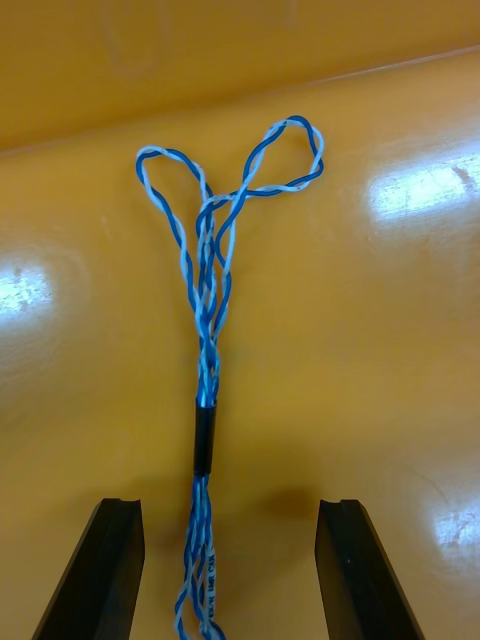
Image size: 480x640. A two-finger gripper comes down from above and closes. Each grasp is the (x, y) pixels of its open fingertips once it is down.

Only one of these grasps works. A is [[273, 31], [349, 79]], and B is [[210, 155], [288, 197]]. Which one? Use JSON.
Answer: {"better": "B", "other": "misses"}

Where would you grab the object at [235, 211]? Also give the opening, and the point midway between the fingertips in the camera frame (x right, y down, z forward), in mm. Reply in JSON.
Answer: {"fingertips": [[204, 143], [297, 205]], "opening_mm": 28, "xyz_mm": [5, -36, 98]}

